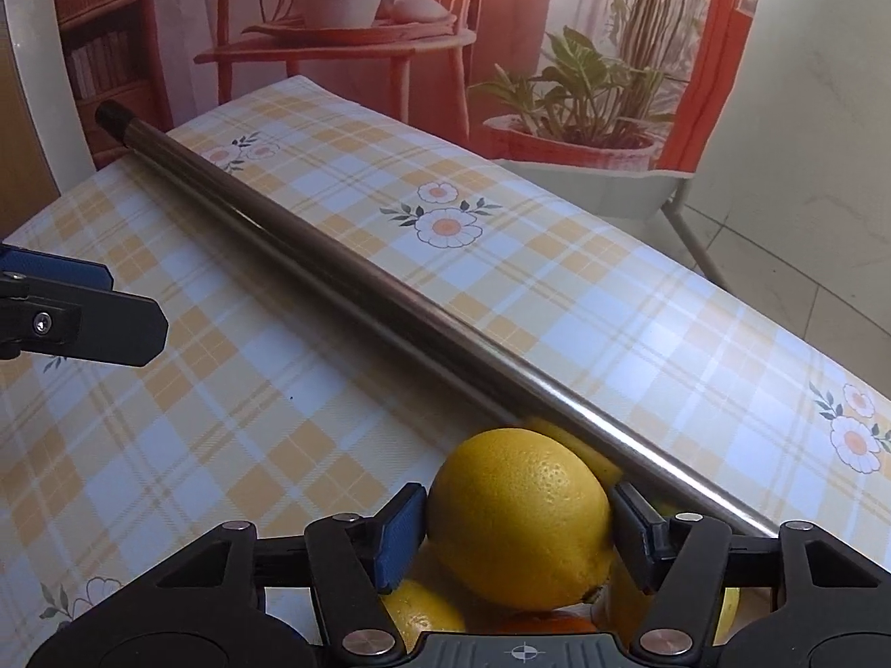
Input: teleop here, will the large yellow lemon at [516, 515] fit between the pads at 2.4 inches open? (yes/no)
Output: yes
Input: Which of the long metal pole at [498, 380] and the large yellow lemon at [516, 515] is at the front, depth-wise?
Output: It looks like the large yellow lemon is nearer.
